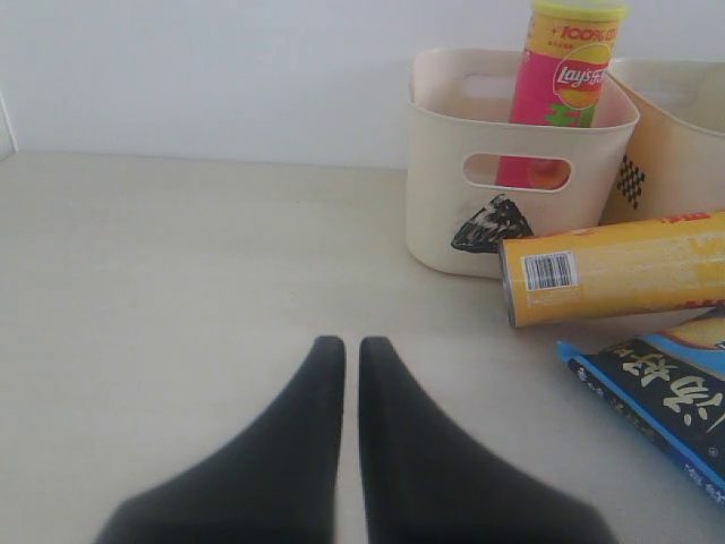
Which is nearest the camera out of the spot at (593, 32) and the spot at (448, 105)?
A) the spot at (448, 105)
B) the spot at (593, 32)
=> B)
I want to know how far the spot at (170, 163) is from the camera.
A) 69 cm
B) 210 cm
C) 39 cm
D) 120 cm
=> A)
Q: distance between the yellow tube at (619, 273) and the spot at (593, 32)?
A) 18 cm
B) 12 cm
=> A)
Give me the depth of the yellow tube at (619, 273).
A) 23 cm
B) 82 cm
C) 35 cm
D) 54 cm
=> C)
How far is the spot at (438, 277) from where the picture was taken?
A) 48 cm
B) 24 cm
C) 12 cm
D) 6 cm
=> A)
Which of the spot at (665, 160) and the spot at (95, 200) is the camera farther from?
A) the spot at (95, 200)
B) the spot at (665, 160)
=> A)
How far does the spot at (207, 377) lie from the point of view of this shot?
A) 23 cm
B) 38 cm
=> B)
